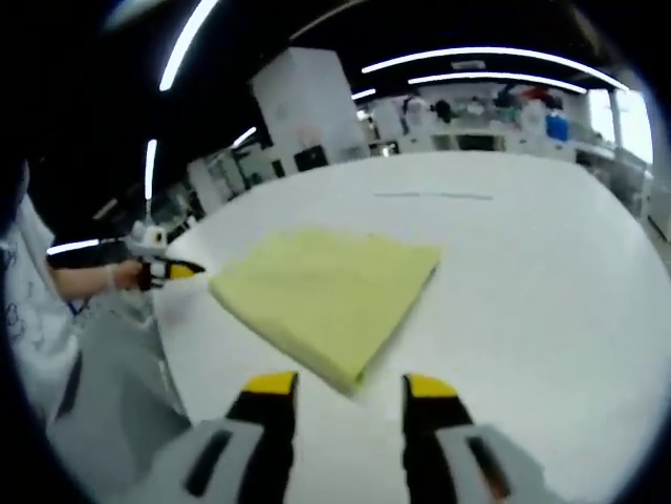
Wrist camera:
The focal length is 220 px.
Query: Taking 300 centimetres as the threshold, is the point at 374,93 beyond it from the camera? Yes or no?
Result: yes
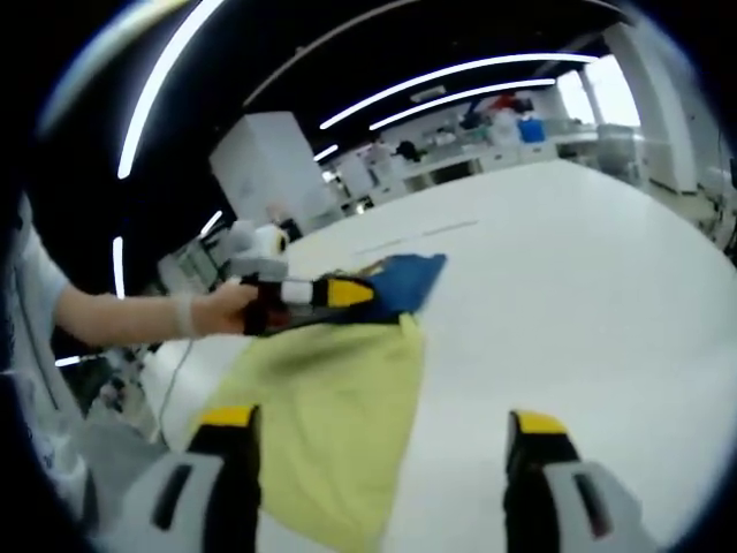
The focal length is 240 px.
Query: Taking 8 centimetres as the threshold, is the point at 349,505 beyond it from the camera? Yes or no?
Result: yes
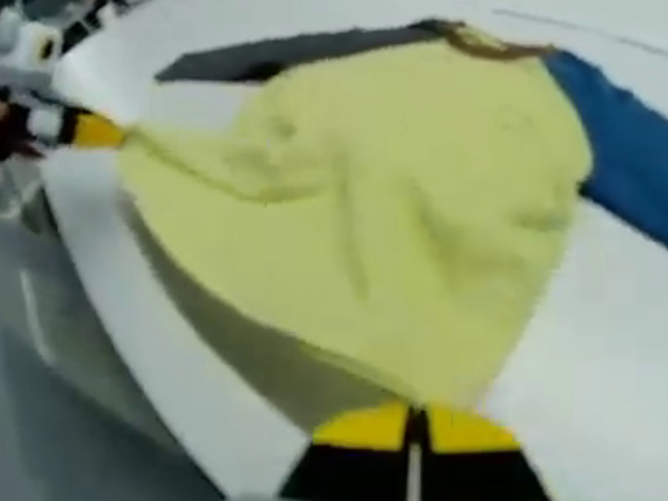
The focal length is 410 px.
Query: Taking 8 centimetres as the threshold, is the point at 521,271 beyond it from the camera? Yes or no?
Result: yes
